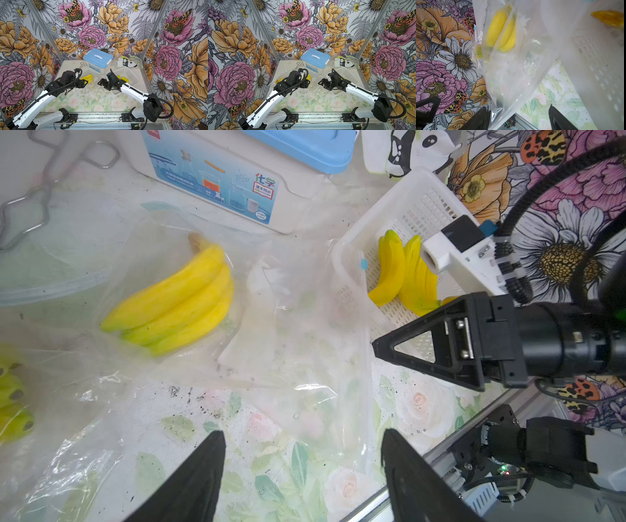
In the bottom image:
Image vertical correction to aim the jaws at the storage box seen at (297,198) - Up.
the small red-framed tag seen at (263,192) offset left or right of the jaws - Left by 2.5 inches.
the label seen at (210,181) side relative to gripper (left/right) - Left.
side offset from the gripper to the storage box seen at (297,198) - Left by 0.5 inches.
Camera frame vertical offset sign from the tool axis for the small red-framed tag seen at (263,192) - Up.
